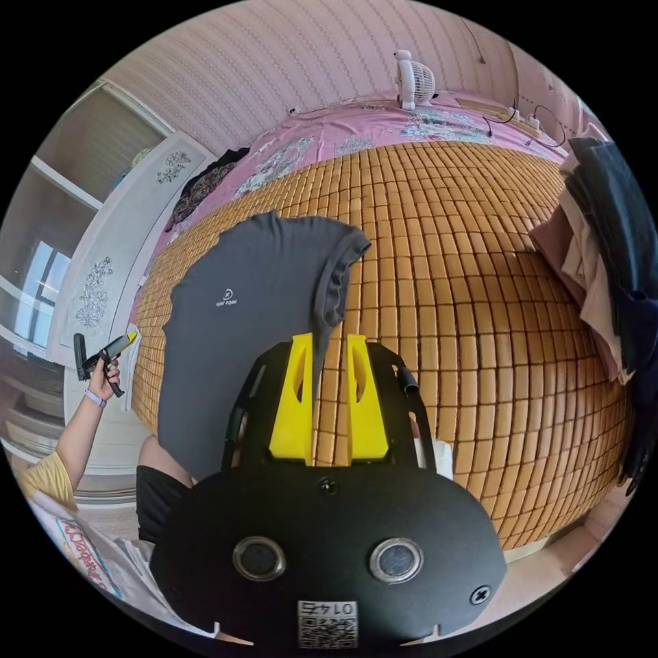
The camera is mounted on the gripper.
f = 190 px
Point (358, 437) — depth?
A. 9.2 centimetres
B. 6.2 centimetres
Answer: B
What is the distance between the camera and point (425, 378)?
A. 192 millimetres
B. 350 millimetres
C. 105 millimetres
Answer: A
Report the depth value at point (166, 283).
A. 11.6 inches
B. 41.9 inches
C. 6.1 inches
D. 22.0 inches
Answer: D
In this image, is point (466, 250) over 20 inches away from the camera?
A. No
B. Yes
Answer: A
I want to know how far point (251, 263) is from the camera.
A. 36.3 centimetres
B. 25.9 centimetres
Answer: A
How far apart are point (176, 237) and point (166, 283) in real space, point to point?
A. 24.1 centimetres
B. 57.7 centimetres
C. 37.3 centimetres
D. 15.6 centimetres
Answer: C
